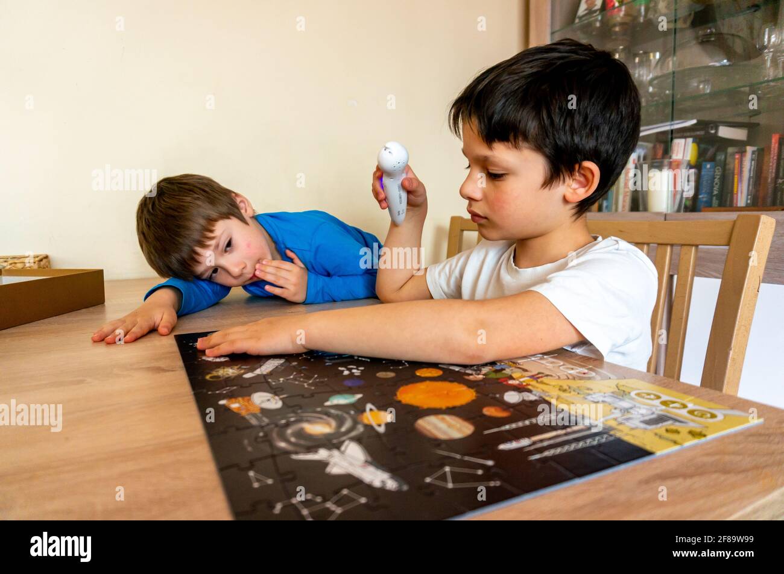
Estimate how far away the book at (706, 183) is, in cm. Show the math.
Opposite edges: (704, 161), (700, 211)
Real span ≈ 15.3 cm
Span in pixels = √((704 - 700)² + (211 - 161)²) = 50 px
Focal length ≈ 490 px
Distance from the camera = focal length · real span / span in pixels = 490 · 15.3 / 50 = 149.9 cm
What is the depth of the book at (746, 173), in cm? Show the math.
Opposite edges: (748, 146), (742, 207)
Real span ≈ 17.9 cm
Span in pixels = √((748 - 742)² + (207 - 146)²) = 61 px
Distance from the camera = focal length · real span / span in pixels = 490 · 17.9 / 61 = 143.8 cm
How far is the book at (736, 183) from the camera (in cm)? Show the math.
Opposite edges: (738, 152), (735, 207)
Real span ≈ 16.2 cm
Span in pixels = √((738 - 735)² + (207 - 152)²) = 55 px
Distance from the camera = focal length · real span / span in pixels = 490 · 16.2 / 55 = 144.3 cm
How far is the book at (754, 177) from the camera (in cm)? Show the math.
Opposite edges: (758, 147), (751, 206)
Real span ≈ 17.1 cm
Span in pixels = √((758 - 751)² + (206 - 147)²) = 59 px
Distance from the camera = focal length · real span / span in pixels = 490 · 17.1 / 59 = 142.0 cm
